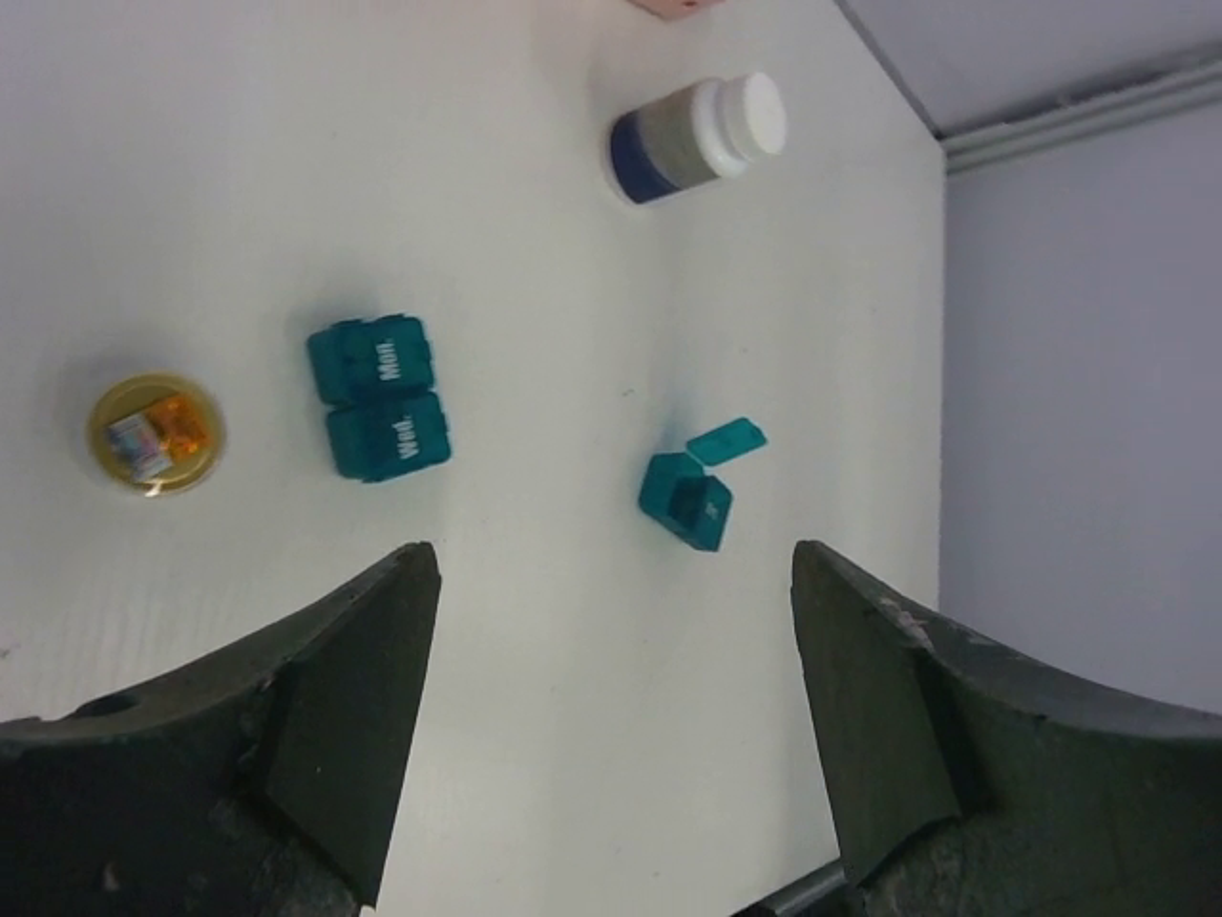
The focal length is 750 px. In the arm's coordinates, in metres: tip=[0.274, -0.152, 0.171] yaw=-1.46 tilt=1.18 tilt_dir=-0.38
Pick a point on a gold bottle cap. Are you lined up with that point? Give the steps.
Gold bottle cap: pixel (155, 428)
Spot straight below the gripper: (262, 538)
Gap right in the image ≈ -0.040 m
Gap up in the image ≈ 0.034 m
Image right, in the arm's axes = (cos(yaw), sin(yaw)) = (cos(-1.46), sin(-1.46)) = (0.111, -0.994)
Image up, in the arm's axes = (-sin(yaw), cos(yaw)) = (0.994, 0.111)
Move = gap right × image right + gap up × image up = -0.040 × (0.111, -0.994) + 0.034 × (0.994, 0.111) = (0.029, 0.044) m
Goal = tip + move = (0.274, -0.152) + (0.029, 0.044) = (0.303, -0.108) m
Distance to move = √(0.029² + 0.044²) = 0.053 m
Lined up (within 0.02 m)? 0.053 ≥ 0.02, so no
